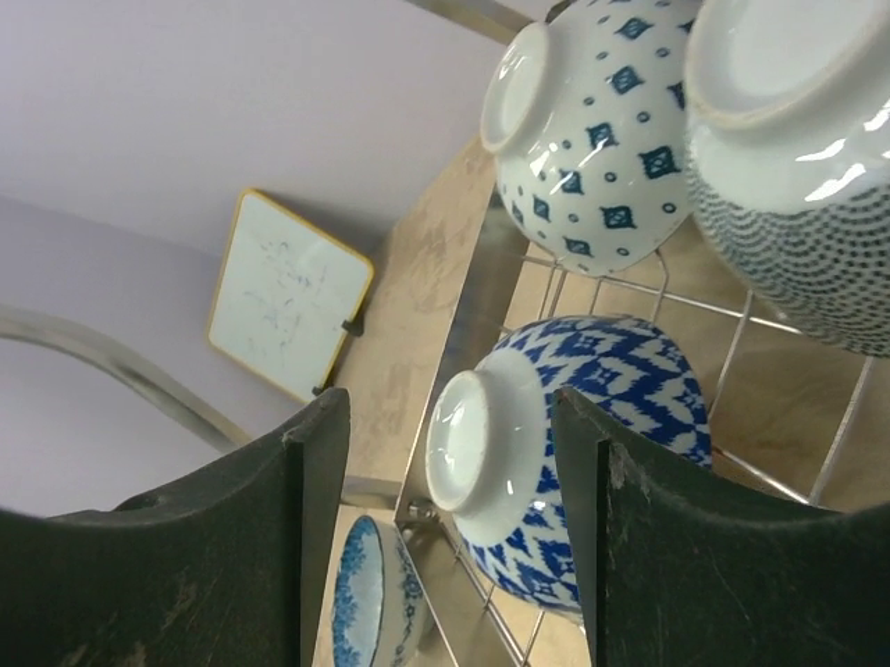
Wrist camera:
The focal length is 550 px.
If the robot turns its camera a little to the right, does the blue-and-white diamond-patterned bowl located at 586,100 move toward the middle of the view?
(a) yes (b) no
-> (a) yes
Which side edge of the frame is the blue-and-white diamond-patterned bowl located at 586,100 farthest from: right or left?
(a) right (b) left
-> (b) left
